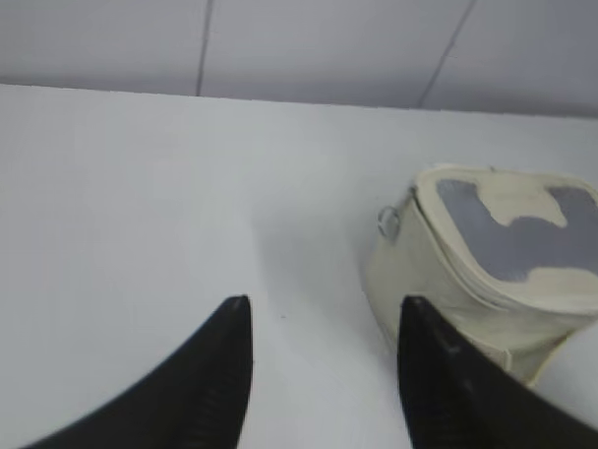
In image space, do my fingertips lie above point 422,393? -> yes
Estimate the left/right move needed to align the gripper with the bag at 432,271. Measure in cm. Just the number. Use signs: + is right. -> 9
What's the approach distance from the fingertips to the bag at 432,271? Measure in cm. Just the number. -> 23
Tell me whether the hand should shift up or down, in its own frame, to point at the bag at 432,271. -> down
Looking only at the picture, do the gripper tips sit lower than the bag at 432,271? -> yes
